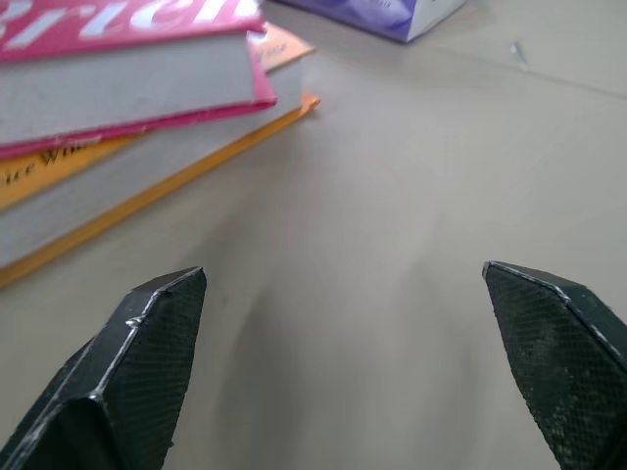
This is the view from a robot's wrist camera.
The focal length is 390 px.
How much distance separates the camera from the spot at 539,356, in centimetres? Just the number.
7.7
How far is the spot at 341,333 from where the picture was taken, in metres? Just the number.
0.128
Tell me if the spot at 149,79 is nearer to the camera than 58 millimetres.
nope
